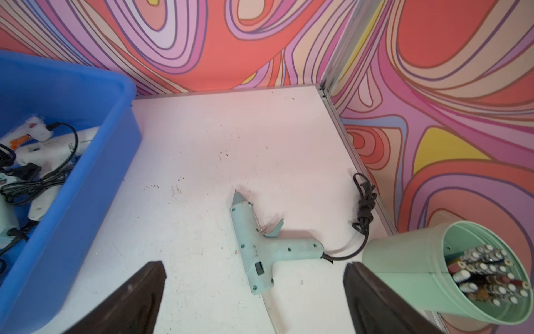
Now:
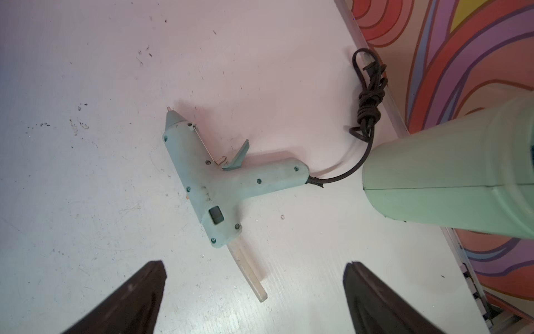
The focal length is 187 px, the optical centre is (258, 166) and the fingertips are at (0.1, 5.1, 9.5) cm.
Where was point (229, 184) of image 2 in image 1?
[269, 248]
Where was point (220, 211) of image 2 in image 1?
[261, 266]
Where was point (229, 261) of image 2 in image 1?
[260, 310]
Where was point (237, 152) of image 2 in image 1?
[275, 226]
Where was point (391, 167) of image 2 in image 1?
[381, 256]
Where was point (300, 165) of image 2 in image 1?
[318, 243]
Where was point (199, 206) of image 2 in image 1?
[249, 259]
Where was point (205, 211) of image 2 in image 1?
[253, 263]
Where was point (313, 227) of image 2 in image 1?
[324, 295]
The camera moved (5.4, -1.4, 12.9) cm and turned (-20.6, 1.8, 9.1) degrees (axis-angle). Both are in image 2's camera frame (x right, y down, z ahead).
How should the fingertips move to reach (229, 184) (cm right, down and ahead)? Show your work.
In image 1: (269, 248)
Lens distortion: small
With the camera's turn undone = (269, 248) rotated by (20.6, -1.8, -9.1) degrees = (269, 174)
Shift in x = 269 − 229 = 40 px
Pixels from centre = 269 − 258 = 11 px
Depth = (focal length × move right − pixels from centre × move ahead) / shift = (187 × 5.4 − 11 × 12.9) / 40 = (1009.8 − 141.9) / 40 = 867.9 / 40 = 21.7 cm
Right of the camera = (x − centre x) × depth / focal length = (229 − 258) × 21.7 / 187 = -3.4 cm
Down from the camera = (y − centre y) × depth / focal length = (184 − 166) × 21.7 / 187 = 2.1 cm
From the fingertips = (right, down, depth) − fingertips = (-3.4, 2.1, 21.7) − (0.1, 5.1, 9.5) = (-3.5, -3.0, 12.2) cm
Is that point where the fingertips would close? no
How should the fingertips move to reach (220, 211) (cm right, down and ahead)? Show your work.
In image 1: (261, 266)
Lens distortion: small
With the camera's turn undone = (261, 266) rotated by (20.6, -1.8, -9.1) degrees = (264, 190)
Shift in x = 264 − 220 = 44 px
Pixels from centre = 264 − 258 = 6 px
Depth = (focal length × move right − pixels from centre × move ahead) / shift = (187 × 5.4 − 6 × 12.9) / 44 = (1009.8 − 77.4) / 44 = 932.4 / 44 = 21.2 cm
Right of the camera ≈ -4.3 cm
Down from the camera ≈ 4.7 cm
From the fingertips = (right, down, depth) − fingertips = (-4.3, 4.7, 21.2) − (0.1, 5.1, 9.5) = (-4.4, -0.4, 11.7) cm
Is that point where the fingertips would close? no
